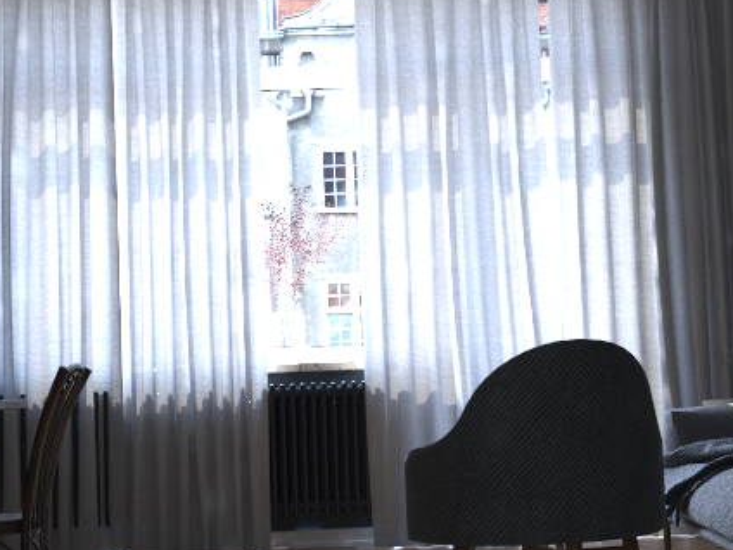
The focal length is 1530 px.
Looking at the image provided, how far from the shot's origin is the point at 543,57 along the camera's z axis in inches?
290

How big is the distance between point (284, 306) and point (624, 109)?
5.95ft

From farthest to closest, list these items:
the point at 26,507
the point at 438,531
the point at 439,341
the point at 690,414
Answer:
1. the point at 439,341
2. the point at 690,414
3. the point at 26,507
4. the point at 438,531

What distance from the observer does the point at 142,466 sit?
271 inches

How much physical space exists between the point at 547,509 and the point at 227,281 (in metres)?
3.68

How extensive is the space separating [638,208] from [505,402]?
3.62 metres

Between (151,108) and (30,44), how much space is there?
0.63m

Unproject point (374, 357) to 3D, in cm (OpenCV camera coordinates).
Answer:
(4, 37, 689)

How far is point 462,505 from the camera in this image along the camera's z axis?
348cm

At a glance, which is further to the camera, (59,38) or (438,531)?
(59,38)

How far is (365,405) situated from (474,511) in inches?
136

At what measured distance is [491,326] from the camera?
6.83 m

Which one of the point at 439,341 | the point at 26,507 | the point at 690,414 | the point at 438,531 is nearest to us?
the point at 438,531

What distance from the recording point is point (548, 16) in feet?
23.0

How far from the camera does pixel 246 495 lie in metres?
6.89

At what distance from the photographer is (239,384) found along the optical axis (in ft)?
22.6

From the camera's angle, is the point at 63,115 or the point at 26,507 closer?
the point at 26,507

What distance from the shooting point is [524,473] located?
11.2 feet

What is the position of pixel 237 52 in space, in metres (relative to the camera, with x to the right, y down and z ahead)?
(-0.58, -1.01, 6.97)

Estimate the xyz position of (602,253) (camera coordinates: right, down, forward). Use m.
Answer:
(1.07, -0.10, 6.90)

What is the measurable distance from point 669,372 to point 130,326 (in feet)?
7.93

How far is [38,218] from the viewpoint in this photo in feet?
22.9

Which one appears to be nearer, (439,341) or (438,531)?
(438,531)
